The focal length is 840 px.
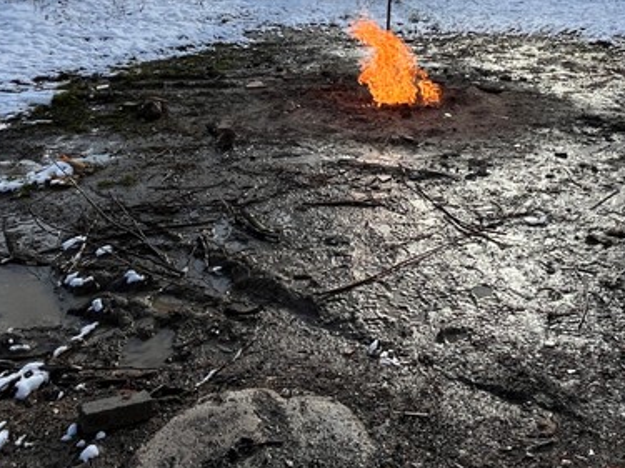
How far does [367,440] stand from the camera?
3485 millimetres

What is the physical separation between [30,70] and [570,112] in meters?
6.70

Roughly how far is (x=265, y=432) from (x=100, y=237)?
2.64m

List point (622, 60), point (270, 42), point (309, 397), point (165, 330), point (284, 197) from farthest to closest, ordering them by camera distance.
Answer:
point (270, 42), point (622, 60), point (284, 197), point (165, 330), point (309, 397)

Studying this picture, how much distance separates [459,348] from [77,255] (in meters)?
2.59

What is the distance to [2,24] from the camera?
13232 mm

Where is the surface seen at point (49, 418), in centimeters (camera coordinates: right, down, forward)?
(-110, 78, 380)

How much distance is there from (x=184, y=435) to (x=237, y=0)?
49.4 feet

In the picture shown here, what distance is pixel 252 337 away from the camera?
4397 millimetres

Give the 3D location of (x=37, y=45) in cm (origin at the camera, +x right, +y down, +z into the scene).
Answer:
(-377, -263, 1211)

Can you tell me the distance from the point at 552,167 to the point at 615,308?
2562 mm

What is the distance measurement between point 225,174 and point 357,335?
118 inches

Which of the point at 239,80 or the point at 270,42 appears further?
the point at 270,42

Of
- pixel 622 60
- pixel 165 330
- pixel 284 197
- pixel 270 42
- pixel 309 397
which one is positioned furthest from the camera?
pixel 270 42

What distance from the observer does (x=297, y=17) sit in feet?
52.3

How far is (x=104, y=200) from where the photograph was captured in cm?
645

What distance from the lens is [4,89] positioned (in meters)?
10.0

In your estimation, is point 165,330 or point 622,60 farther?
point 622,60

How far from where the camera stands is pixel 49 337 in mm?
4525

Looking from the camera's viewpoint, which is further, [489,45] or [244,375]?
[489,45]

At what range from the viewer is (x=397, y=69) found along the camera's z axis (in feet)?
31.2

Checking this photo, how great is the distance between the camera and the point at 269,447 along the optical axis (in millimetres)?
3455

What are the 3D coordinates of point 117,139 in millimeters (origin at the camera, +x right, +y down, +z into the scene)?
(-1795, -895, 8089)
